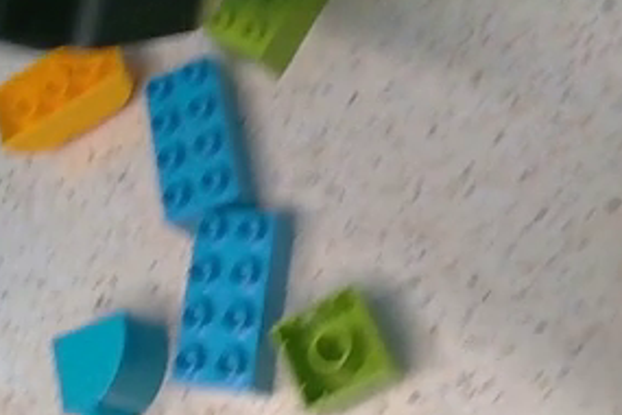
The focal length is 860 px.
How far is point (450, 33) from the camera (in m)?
0.32
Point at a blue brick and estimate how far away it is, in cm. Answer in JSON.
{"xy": [234, 295], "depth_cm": 30.0}
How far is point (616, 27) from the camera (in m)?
0.30
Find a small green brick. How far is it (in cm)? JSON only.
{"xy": [341, 361], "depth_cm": 27.4}
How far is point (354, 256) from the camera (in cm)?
30.7
